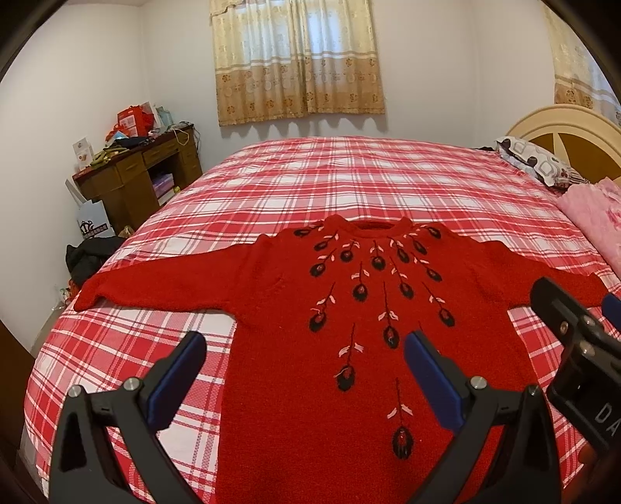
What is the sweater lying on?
The bed
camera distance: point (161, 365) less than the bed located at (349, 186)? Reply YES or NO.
YES
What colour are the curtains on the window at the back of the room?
Cream and tan
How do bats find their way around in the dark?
Most bats make high-pitched sounds and listen for the echoes.
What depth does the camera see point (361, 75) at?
The camera is 1.45 m from point (361, 75).
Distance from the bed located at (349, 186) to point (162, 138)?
Around 1.76 m, point to point.
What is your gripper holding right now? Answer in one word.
Nothing
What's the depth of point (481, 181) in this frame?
I'd say 0.60 m.
